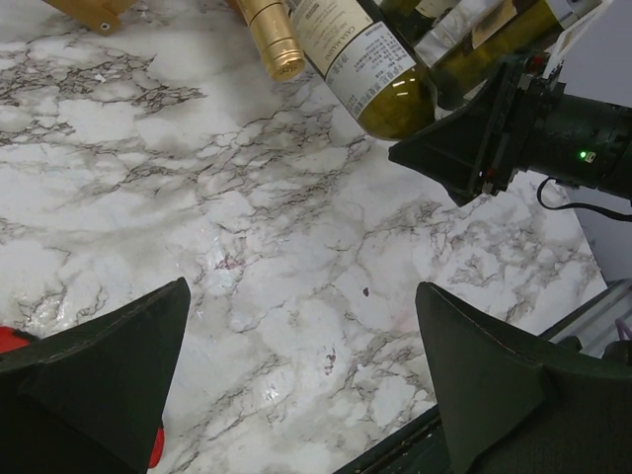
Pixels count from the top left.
[request] If the gripper were to line up with the gold cap located at (267, 15), would it shift left or right?
a. left
b. right
[reply] a.
[request] Looking at this photo, what's the depth of the wine bottle located at (514, 25)?
a. 223 mm
b. 819 mm
c. 427 mm
[reply] c.
[request] Tell me which way, left or right, the TCP should go for the labelled bottle located at (362, 61).
a. right
b. left
[reply] a.
[request] Which way is the wine bottle located at (514, 25) from the gripper, left or right?
a. left
b. right
[reply] b.
[request] Along the line the hand is pointing, how far ahead of the fingertips does the gold cap located at (267, 15) lie?
a. 777 mm
b. 395 mm
c. 1529 mm
d. 200 mm
[reply] d.
